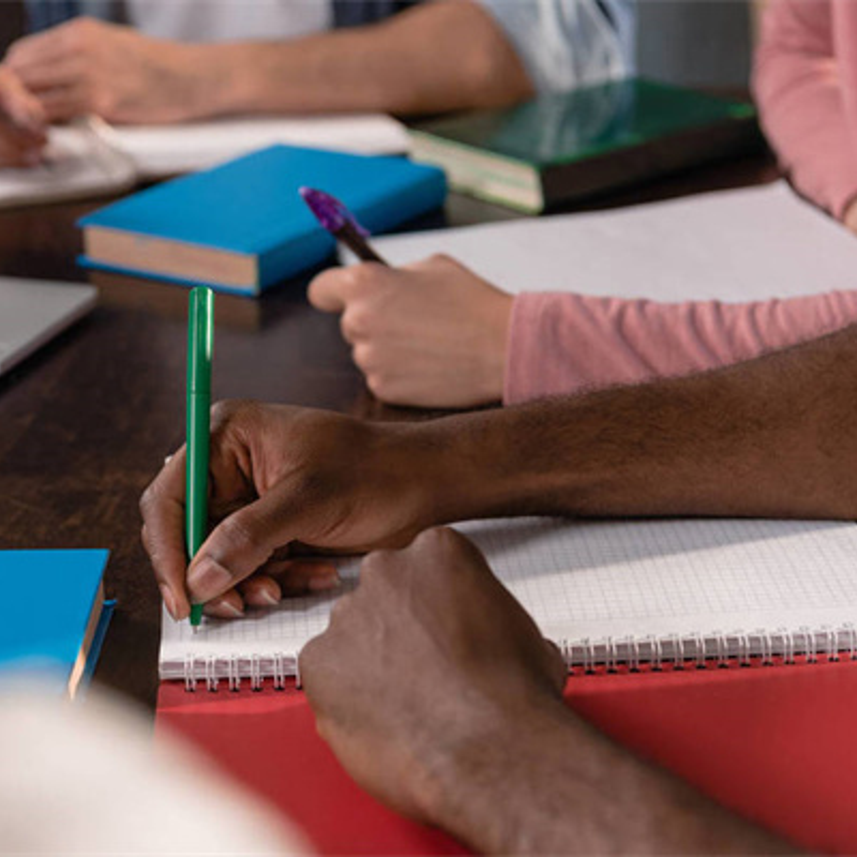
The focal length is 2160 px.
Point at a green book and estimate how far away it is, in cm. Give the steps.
Position in the image: (581, 142)
Endpoints: (414, 159), (753, 121)
Span in pixels = sqrt((753 - 414)^2 + (159 - 121)^2) = 341 px
Real span ≈ 20.5 cm
Depth = focal length * real span / span in pixels = 2160 * 20.5 / 341 = 129.9 cm
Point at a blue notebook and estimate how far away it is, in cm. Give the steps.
Position in the image: (253, 215)
Endpoints: (82, 258), (442, 176)
Span in pixels = sqrt((442 - 82)^2 + (258 - 176)^2) = 369 px
Real span ≈ 20.1 cm
Depth = focal length * real span / span in pixels = 2160 * 20.1 / 369 = 117.7 cm
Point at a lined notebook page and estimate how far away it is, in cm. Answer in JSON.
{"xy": [628, 596], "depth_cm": 84.1}
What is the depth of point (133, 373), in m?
1.060
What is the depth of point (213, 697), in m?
0.811
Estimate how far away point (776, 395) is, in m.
0.931
